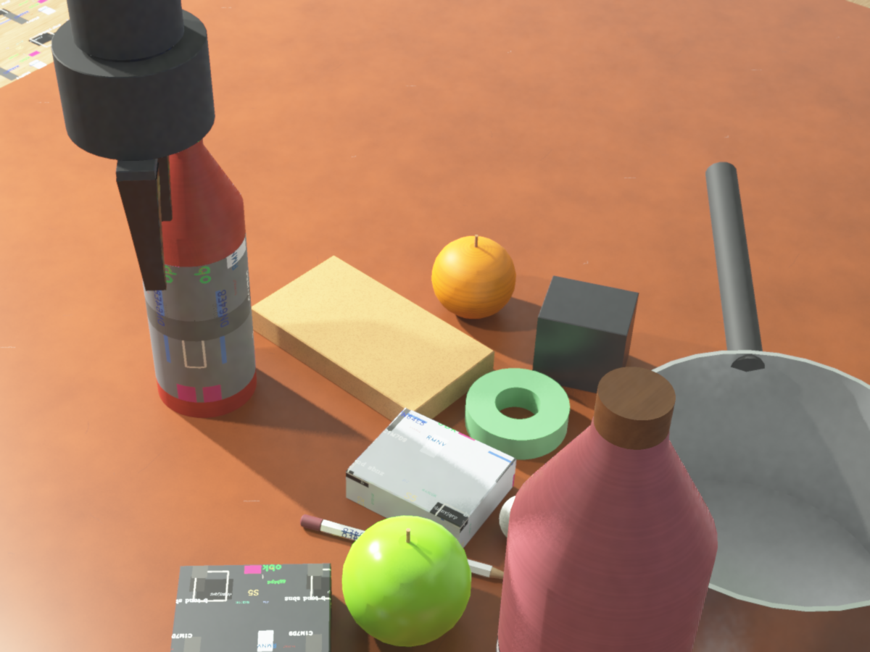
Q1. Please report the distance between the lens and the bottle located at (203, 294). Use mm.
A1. Roughly 877 millimeters

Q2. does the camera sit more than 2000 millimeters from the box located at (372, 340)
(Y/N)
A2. N

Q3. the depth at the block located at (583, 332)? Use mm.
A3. Roughly 946 millimeters

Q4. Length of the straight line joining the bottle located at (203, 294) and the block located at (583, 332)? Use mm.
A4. Roughly 262 millimeters

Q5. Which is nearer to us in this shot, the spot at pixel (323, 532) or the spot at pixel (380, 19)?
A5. The spot at pixel (323, 532)

